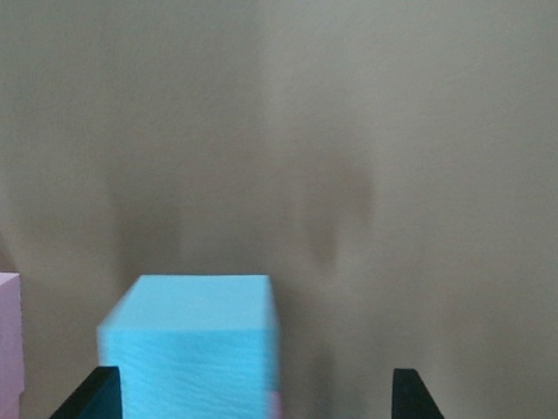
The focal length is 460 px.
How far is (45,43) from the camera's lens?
0.648ft

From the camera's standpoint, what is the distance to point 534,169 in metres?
0.214

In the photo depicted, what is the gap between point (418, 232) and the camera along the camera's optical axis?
0.711 feet

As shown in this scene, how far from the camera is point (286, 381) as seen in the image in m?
0.226

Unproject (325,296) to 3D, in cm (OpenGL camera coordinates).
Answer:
(2.2, -4.2, -22.0)

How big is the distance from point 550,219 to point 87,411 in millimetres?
212

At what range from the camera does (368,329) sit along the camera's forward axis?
8.80 inches

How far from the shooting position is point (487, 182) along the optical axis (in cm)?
21.4

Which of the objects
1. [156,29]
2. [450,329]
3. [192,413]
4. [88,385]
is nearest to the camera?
[88,385]

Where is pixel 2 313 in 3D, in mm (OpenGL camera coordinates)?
(-120, -45, -200)

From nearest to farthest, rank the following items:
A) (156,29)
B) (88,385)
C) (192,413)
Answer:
(88,385) → (192,413) → (156,29)

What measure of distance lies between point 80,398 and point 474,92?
0.195 metres

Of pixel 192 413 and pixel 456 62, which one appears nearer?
pixel 192 413

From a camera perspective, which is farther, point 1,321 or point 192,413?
point 1,321

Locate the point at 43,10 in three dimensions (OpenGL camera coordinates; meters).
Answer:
(-0.099, 0.084, -0.195)

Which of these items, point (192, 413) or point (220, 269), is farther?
point (220, 269)

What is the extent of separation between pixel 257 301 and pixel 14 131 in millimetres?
130

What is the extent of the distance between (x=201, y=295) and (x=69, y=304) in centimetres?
7.3

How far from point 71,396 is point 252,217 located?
0.355 feet

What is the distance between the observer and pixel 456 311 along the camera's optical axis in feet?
0.734

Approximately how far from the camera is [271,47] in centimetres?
20.1

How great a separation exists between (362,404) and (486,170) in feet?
0.425

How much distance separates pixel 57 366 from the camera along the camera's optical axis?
0.220 metres
